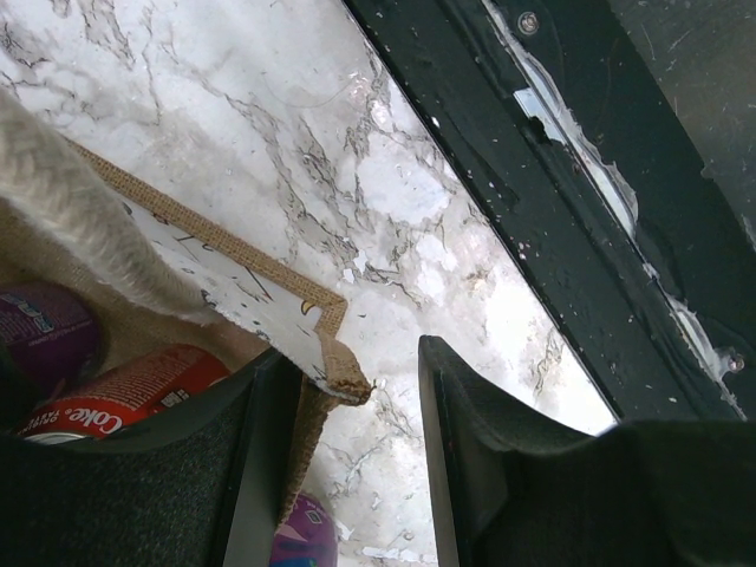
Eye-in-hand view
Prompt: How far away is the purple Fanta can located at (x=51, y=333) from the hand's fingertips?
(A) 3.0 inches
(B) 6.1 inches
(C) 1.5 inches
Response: (B) 6.1 inches

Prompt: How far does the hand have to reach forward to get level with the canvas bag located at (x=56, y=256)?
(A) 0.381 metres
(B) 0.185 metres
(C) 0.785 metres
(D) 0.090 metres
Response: (D) 0.090 metres

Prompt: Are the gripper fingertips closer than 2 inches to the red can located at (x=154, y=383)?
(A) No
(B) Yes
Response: (A) No

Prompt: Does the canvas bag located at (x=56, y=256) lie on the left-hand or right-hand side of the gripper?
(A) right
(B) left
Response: (B) left

